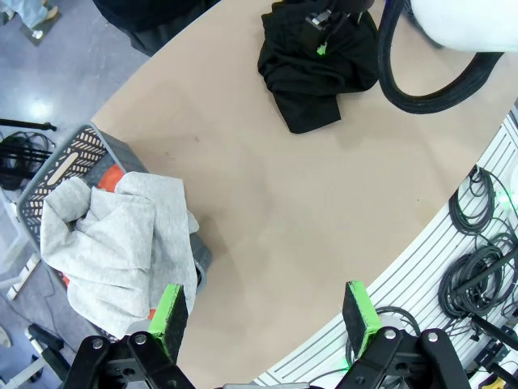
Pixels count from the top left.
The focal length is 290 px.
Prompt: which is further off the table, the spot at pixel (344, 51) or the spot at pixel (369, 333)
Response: the spot at pixel (369, 333)

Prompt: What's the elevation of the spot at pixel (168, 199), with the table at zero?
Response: 11.9 centimetres

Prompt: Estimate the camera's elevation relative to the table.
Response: 49.9 centimetres

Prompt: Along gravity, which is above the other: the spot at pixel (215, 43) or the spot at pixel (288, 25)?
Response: the spot at pixel (288, 25)

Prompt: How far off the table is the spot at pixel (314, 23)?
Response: 17.1 centimetres

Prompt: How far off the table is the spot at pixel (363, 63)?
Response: 5.9 centimetres

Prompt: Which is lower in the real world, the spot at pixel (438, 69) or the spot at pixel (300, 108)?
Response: the spot at pixel (438, 69)

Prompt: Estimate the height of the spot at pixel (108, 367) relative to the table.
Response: 42.1 centimetres

